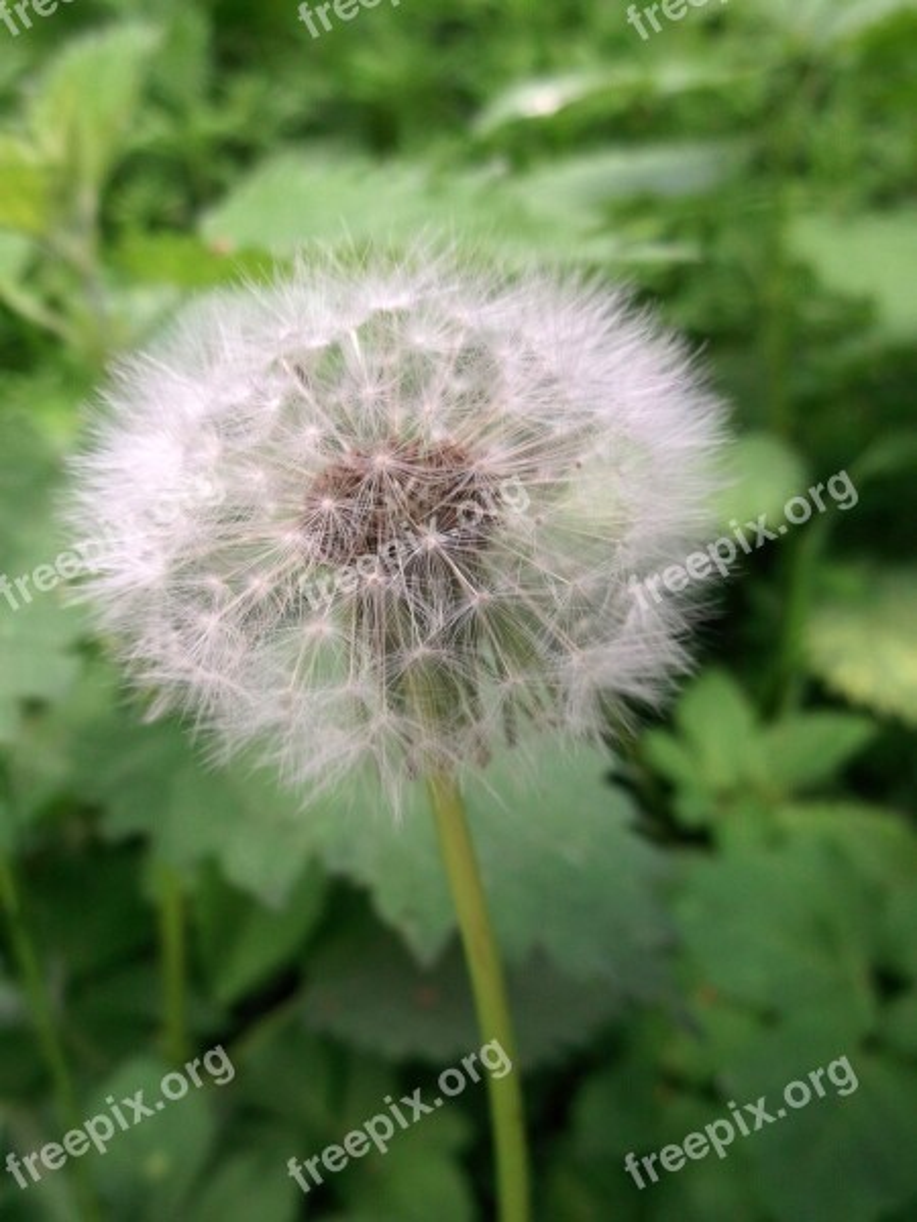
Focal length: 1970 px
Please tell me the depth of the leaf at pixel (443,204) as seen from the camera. 22.6 cm from the camera.
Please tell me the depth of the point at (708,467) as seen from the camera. 16.9 cm from the camera.
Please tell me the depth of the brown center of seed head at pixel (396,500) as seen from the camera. 15.5 cm from the camera.
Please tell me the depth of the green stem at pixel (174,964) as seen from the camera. 21.4 cm from the camera.
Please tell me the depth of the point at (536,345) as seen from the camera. 16.5 cm from the camera.
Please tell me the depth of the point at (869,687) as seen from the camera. 25.8 cm from the camera.
